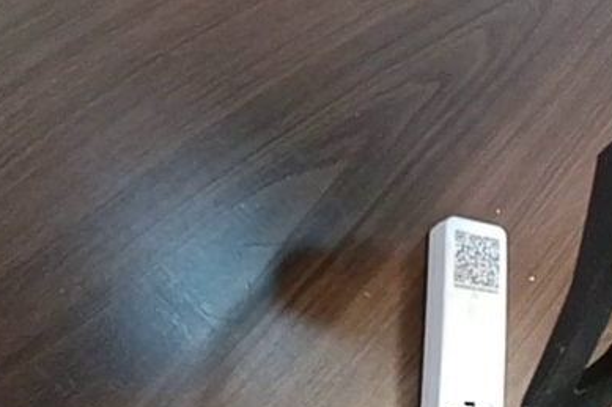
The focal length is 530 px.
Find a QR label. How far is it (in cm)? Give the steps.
Location: (477, 253)
Opposite edges: (477, 236), (477, 289)
Apparent span = 289 − 236 = 53 px
Real span ≈ 2.6 cm
Distance = focal length × real span ÷ apparent span = 530 × 2.6 ÷ 53 = 26.0 cm
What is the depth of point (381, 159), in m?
0.269
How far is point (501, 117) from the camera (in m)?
0.306
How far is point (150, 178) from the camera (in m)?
0.225
